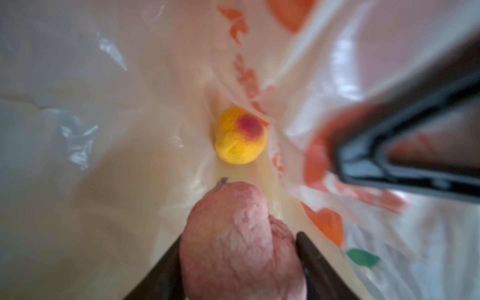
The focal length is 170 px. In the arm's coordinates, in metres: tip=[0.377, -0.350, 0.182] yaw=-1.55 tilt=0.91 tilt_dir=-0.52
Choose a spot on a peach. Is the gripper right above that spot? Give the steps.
Peach: pixel (241, 241)
Where the gripper would land: (243, 240)
Gap right in the picture ~ -0.015 m
Gap up in the picture ~ 0.005 m
Picture right, in the arm's axes = (cos(yaw), sin(yaw)) = (cos(-1.55), sin(-1.55)) = (0.021, -1.000)
Picture up, in the arm's axes = (-sin(yaw), cos(yaw)) = (1.000, 0.021)
Move = gap right * picture right + gap up * picture up = -0.015 * (0.021, -1.000) + 0.005 * (1.000, 0.021) = (0.005, 0.015) m
Goal = tip + move = (0.377, -0.350) + (0.005, 0.015) = (0.382, -0.335) m
Distance to move = sqrt(0.005**2 + 0.015**2) = 0.016 m
Lined up (within 0.02 m)? 0.016 < 0.02, so yes
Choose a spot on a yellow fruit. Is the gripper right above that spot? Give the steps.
Yellow fruit: pixel (240, 137)
Where the gripper would land: (243, 240)
Gap right in the picture ~ 0.045 m
Gap up in the picture ~ 0.085 m
Picture right, in the arm's axes = (cos(yaw), sin(yaw)) = (cos(-1.55), sin(-1.55)) = (0.021, -1.000)
Picture up, in the arm's axes = (-sin(yaw), cos(yaw)) = (1.000, 0.021)
Move = gap right * picture right + gap up * picture up = 0.045 * (0.021, -1.000) + 0.085 * (1.000, 0.021) = (0.086, -0.043) m
Goal = tip + move = (0.377, -0.350) + (0.086, -0.043) = (0.463, -0.393) m
Distance to move = sqrt(0.086**2 + (-0.043)**2) = 0.096 m
Lined up (within 0.02 m)? 0.096 >= 0.02, so no
